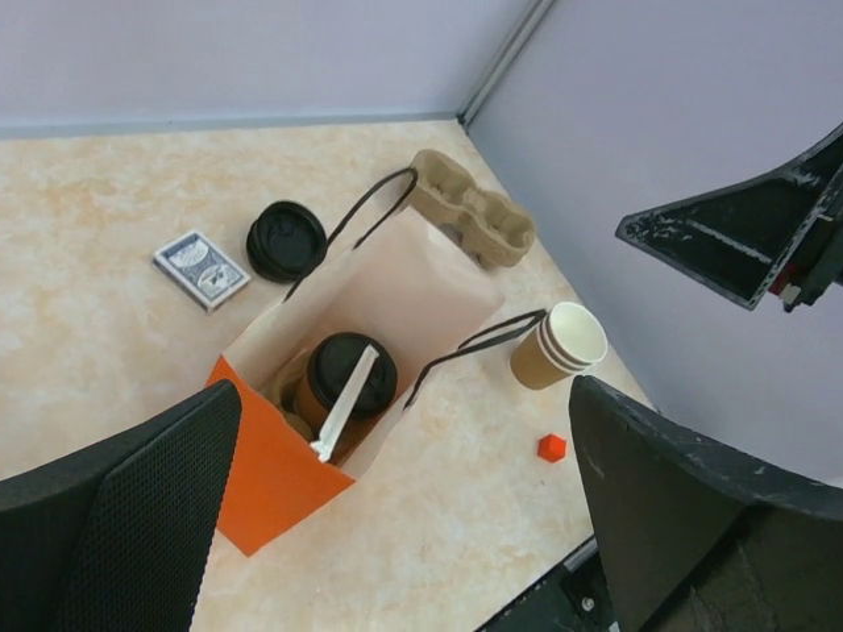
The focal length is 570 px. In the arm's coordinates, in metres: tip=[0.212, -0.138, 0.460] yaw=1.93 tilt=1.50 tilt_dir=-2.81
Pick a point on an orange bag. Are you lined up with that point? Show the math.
Orange bag: at (270, 481)
Going straight down, the gripper lands at: (184, 619)
Error right in the picture ≈ 0.020 m
Error up in the picture ≈ 0.064 m
Picture right, in the arm's axes = (cos(yaw), sin(yaw)) = (cos(1.93), sin(1.93)) = (-0.352, 0.936)
Picture up, in the arm's axes = (-sin(yaw), cos(yaw)) = (-0.936, -0.352)
Move = error right * picture right + error up * picture up = 0.020 * (-0.352, 0.936) + 0.064 * (-0.936, -0.352) = (-0.067, -0.004) m
New position = tip + move = (0.212, -0.138) + (-0.067, -0.004) = (0.145, -0.142) m
Length of the move = sqrt((-0.067)^2 + (-0.004)^2) = 0.067 m
Lined up (within 0.02 m)? 0.067 >= 0.02, so no
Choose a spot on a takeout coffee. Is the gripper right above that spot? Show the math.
Takeout coffee: at (331, 370)
Going straight down, the gripper lands at: (184, 619)
Error right in the picture ≈ 0.072 m
Error up in the picture ≈ 0.195 m
Picture right, in the arm's axes = (cos(yaw), sin(yaw)) = (cos(1.93), sin(1.93)) = (-0.352, 0.936)
Picture up, in the arm's axes = (-sin(yaw), cos(yaw)) = (-0.936, -0.352)
Move = error right * picture right + error up * picture up = 0.072 * (-0.352, 0.936) + 0.195 * (-0.936, -0.352) = (-0.208, -0.001) m
New position = tip + move = (0.212, -0.138) + (-0.208, -0.001) = (0.004, -0.139) m
Length of the move = sqrt((-0.208)^2 + (-0.001)^2) = 0.208 m
Lined up (within 0.02 m)? 0.208 >= 0.02, so no
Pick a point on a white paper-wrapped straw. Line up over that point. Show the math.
White paper-wrapped straw: at (344, 410)
Going straight down, the gripper lands at: (184, 619)
Error right in the picture ≈ 0.059 m
Error up in the picture ≈ 0.111 m
Picture right, in the arm's axes = (cos(yaw), sin(yaw)) = (cos(1.93), sin(1.93)) = (-0.352, 0.936)
Picture up, in the arm's axes = (-sin(yaw), cos(yaw)) = (-0.936, -0.352)
Move = error right * picture right + error up * picture up = 0.059 * (-0.352, 0.936) + 0.111 * (-0.936, -0.352) = (-0.125, 0.016) m
New position = tip + move = (0.212, -0.138) + (-0.125, 0.016) = (0.087, -0.122) m
Length of the move = sqrt((-0.125)^2 + 0.016^2) = 0.126 m
Lined up already (within 0.02 m)? 0.126 >= 0.02, so no
